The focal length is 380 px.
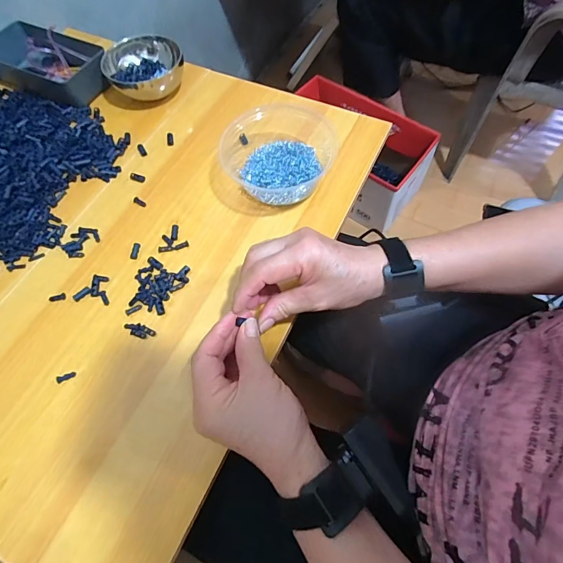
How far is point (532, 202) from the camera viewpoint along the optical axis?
0.683m

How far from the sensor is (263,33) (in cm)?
128.4

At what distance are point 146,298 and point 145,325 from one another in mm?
29

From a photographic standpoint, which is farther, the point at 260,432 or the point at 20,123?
the point at 20,123

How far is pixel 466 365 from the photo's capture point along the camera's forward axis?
15.04 inches

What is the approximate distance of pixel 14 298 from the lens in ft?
1.425

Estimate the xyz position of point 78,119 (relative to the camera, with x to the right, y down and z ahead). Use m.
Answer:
(-0.289, -0.234, 0.543)

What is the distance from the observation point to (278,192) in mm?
455

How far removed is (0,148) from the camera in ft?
1.655

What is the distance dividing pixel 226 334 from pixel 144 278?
0.493ft

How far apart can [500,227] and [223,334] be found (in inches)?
10.67

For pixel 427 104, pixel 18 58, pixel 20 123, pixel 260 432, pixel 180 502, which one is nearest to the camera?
pixel 260 432

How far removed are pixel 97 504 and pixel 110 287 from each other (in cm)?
20.3

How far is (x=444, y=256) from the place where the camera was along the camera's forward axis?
1.147 ft

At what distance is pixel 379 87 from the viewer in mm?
940

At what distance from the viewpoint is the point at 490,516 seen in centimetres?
28.1

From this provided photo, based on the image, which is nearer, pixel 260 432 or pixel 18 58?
pixel 260 432

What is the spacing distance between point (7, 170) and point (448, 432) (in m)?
0.582

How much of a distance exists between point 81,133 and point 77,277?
0.219 meters

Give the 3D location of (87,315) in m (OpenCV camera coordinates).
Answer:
(-0.205, 0.034, 0.419)

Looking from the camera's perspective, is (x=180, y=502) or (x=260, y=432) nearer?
(x=260, y=432)

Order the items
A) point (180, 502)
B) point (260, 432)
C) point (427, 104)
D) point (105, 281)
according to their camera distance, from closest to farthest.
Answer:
point (260, 432)
point (180, 502)
point (105, 281)
point (427, 104)

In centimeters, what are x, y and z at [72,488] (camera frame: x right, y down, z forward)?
(-17.7, 17.4, 34.9)
